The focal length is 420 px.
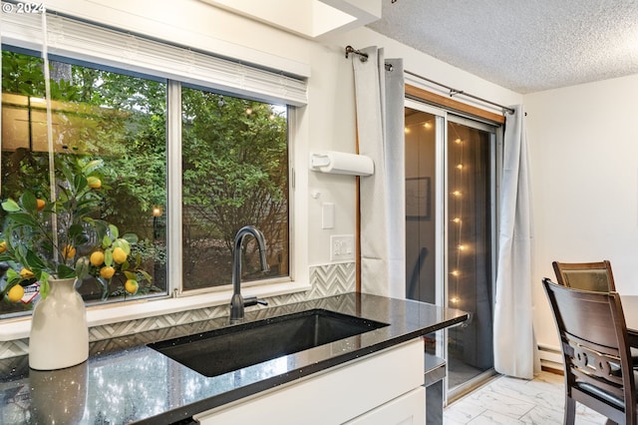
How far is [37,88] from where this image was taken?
137 centimetres

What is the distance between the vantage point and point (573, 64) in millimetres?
2992

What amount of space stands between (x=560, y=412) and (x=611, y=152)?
202 centimetres

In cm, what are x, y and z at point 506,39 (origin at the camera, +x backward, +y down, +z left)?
(-252, -104, -113)

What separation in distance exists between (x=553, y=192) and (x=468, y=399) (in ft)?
6.22

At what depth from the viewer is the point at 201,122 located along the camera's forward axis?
1.78 m

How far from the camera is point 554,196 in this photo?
11.9 feet

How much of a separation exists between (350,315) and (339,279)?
0.48 meters

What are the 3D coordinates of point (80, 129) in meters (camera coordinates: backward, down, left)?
(-1.47, -0.29, 0.84)

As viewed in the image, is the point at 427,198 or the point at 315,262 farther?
the point at 427,198

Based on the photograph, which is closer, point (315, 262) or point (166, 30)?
point (166, 30)

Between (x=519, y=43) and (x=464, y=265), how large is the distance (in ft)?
5.43

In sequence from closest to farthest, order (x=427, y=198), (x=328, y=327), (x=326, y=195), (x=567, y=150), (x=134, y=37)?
(x=134, y=37) < (x=328, y=327) < (x=326, y=195) < (x=427, y=198) < (x=567, y=150)

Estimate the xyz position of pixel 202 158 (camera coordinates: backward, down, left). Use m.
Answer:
(-1.78, -0.23, 0.49)

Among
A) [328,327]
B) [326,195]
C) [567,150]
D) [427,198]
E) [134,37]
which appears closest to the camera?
[134,37]

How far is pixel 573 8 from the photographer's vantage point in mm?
2135

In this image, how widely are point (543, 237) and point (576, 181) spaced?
0.55 m

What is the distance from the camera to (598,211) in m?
3.40

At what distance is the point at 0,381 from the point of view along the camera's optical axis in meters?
1.03

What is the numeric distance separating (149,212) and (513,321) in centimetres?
299

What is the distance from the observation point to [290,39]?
1.95m

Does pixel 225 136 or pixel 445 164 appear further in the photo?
pixel 445 164

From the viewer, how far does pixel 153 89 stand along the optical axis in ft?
5.40
